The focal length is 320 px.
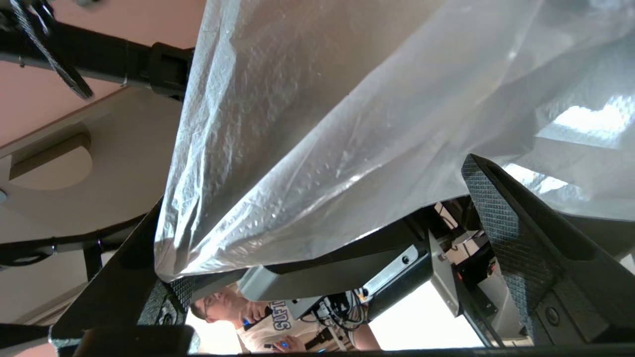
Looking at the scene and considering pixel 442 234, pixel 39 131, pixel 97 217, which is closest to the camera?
pixel 442 234

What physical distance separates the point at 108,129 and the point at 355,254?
2.429 ft

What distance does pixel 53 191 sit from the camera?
2.806 ft

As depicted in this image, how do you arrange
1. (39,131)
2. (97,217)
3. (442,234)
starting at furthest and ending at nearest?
(97,217)
(39,131)
(442,234)

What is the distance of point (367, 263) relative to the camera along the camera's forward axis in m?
0.399

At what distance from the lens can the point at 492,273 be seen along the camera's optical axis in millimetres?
589

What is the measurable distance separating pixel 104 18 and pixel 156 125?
11.67 inches

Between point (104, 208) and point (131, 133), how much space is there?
0.959ft

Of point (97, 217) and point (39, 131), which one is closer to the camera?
point (39, 131)

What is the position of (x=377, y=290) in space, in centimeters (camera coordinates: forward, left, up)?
(47.0, -8.9, -16.3)

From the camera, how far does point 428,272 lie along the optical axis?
1.357 ft

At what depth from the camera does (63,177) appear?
810 millimetres

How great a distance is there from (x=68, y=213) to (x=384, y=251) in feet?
3.184

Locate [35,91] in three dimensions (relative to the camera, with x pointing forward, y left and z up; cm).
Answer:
(65.1, 57.3, 18.0)

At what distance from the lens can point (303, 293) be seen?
14.66 inches

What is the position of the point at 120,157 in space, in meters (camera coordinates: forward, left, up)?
(0.876, 0.538, 0.062)

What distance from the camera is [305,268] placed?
314 mm

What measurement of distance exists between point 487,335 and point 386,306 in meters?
0.132

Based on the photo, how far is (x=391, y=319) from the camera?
44.6 centimetres

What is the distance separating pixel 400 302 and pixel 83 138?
80.9 cm

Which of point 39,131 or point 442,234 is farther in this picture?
point 39,131

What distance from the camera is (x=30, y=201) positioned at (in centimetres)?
84.6
